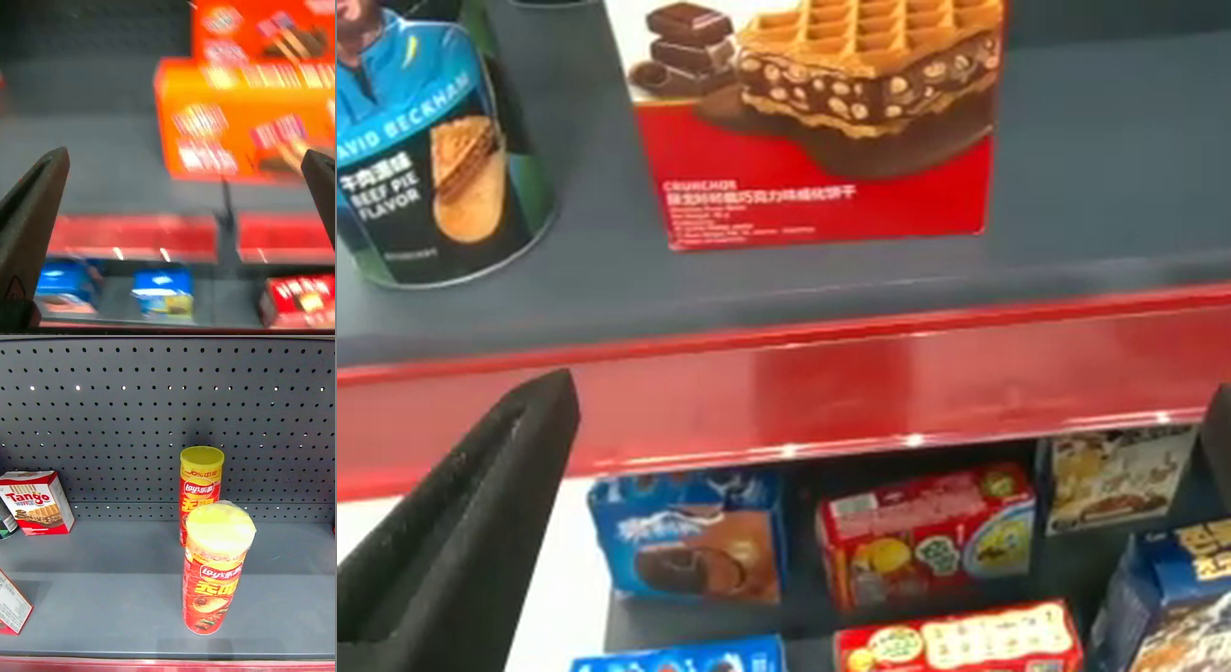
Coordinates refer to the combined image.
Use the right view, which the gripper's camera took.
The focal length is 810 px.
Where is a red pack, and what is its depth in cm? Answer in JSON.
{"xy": [928, 532], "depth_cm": 56.4}
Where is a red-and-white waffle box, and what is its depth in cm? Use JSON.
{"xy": [814, 110], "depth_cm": 21.0}
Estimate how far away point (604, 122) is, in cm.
30.0
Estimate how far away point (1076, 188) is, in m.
0.257
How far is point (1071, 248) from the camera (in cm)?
23.7
